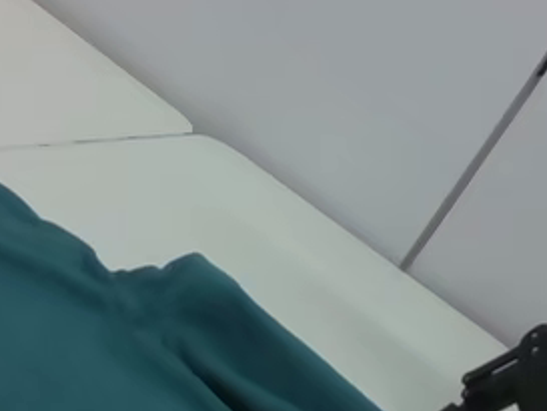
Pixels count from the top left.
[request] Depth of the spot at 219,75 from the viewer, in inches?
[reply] roughly 36.2 in
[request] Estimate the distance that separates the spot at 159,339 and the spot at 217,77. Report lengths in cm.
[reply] roughly 40.3 cm
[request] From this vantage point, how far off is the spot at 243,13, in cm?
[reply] roughly 90.4 cm
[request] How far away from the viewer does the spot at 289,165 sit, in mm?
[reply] roughly 903 mm
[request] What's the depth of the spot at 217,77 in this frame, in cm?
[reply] roughly 92.1 cm
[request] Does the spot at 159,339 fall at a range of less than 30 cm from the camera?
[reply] no
